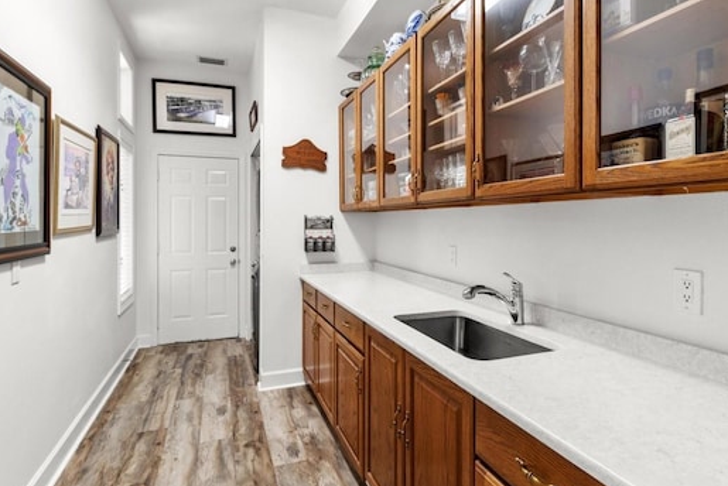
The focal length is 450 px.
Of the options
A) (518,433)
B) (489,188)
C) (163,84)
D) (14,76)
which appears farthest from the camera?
(163,84)

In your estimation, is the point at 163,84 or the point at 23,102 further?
the point at 163,84

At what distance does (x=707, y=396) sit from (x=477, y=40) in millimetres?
1331

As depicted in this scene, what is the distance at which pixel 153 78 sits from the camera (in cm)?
462

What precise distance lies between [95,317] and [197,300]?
1.70 metres

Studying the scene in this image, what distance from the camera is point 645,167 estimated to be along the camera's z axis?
3.26ft

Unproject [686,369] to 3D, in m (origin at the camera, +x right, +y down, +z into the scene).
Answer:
(0.89, 0.35, 1.19)

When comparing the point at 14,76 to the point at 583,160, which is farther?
the point at 14,76

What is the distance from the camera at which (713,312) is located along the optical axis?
1.15 metres

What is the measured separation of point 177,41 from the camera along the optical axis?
161 inches

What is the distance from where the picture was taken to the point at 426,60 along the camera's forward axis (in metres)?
2.09

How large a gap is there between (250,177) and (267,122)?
1323 mm

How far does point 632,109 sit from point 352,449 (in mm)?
1894

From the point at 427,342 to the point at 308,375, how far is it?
1961mm

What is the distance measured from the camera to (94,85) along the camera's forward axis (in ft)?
10.0

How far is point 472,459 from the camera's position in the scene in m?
1.18

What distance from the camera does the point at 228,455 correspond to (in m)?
2.53

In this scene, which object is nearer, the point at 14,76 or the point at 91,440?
the point at 14,76

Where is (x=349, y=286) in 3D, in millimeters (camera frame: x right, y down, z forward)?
(-81, 265, 2817)

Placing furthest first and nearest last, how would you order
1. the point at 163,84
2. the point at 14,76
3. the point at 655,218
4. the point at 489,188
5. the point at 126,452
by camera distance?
the point at 163,84 > the point at 126,452 > the point at 14,76 > the point at 489,188 > the point at 655,218

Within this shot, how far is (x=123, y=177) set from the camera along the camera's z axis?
168 inches

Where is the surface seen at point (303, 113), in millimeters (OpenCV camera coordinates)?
(-456, -990, 3455)

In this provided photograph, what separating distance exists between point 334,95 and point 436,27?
166 centimetres
